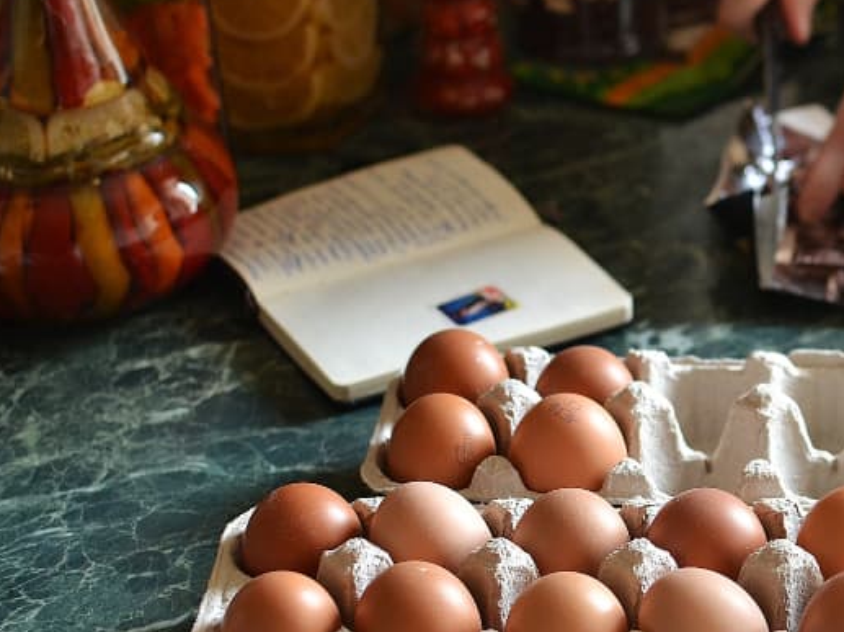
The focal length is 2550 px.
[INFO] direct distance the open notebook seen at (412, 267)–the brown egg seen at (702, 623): 321 mm
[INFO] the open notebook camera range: 1109 mm
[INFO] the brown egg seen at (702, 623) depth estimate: 845 mm
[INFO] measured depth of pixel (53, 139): 1018 mm
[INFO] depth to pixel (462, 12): 1226 mm
